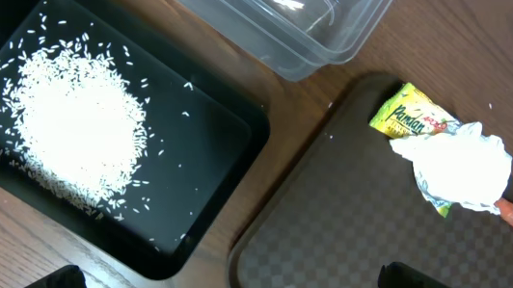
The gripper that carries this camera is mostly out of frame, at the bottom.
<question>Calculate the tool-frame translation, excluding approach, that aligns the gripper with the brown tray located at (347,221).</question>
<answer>right by 12.7 centimetres, then down by 12.7 centimetres</answer>
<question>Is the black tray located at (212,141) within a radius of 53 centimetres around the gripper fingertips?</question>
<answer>yes</answer>
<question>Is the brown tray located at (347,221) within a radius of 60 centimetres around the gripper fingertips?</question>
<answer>yes</answer>
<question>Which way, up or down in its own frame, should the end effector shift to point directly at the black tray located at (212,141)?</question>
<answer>down</answer>
